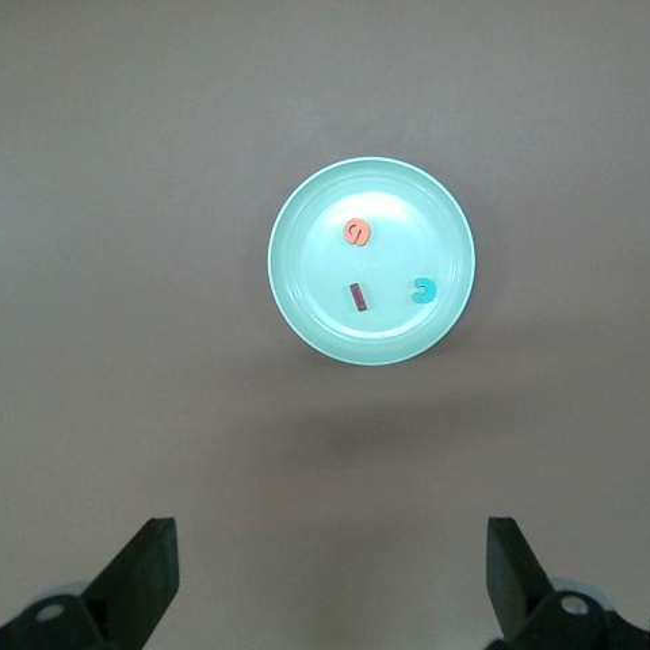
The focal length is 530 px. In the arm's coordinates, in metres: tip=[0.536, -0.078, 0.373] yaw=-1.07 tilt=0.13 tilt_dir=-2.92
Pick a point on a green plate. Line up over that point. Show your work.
Green plate: at (373, 304)
Where the gripper would land: (369, 314)
Offset right in the image: about 0.004 m
Offset up in the image: about 0.011 m
Image right, in the arm's axes = (cos(yaw), sin(yaw)) = (cos(-1.07), sin(-1.07)) = (0.480, -0.877)
Image up, in the arm's axes = (-sin(yaw), cos(yaw)) = (0.877, 0.480)
Move = offset right * image right + offset up * image up = 0.004 * (0.480, -0.877) + 0.011 * (0.877, 0.480) = (0.012, 0.002) m
Goal = tip + move = (0.536, -0.078) + (0.012, 0.002) = (0.548, -0.076) m
Distance to move = sqrt(0.012^2 + 0.002^2) = 0.012 m
Already lined up (within 0.02 m)? 0.012 < 0.02, so yes
